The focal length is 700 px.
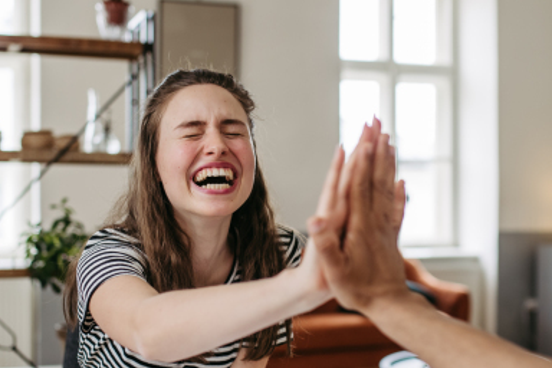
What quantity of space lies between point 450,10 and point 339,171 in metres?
5.39

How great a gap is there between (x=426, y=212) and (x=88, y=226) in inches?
108

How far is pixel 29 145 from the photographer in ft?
9.96

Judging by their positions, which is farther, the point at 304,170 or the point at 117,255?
the point at 304,170

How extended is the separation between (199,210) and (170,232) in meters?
0.12

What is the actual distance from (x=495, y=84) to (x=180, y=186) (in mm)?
4521

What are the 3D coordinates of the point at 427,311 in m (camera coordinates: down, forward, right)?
(0.14, 0.76, 0.17)

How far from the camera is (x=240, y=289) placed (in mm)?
942

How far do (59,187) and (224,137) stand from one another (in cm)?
340

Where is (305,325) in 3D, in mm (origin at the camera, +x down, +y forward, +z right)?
(814, 4008, 169)

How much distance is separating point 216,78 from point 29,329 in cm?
350

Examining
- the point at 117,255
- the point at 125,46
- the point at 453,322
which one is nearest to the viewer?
the point at 453,322

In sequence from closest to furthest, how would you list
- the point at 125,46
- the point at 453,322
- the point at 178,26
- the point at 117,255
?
1. the point at 453,322
2. the point at 117,255
3. the point at 125,46
4. the point at 178,26

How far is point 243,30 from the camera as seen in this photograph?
495 centimetres

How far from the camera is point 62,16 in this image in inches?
182

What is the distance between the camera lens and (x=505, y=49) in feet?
17.8

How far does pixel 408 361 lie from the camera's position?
3157 millimetres

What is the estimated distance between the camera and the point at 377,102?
222 inches

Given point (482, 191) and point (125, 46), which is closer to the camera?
point (125, 46)

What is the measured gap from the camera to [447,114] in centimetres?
585

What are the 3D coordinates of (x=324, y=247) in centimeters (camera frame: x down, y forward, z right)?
(7, 81, 6)

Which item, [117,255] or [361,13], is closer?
[117,255]

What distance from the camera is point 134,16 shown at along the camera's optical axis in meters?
3.57
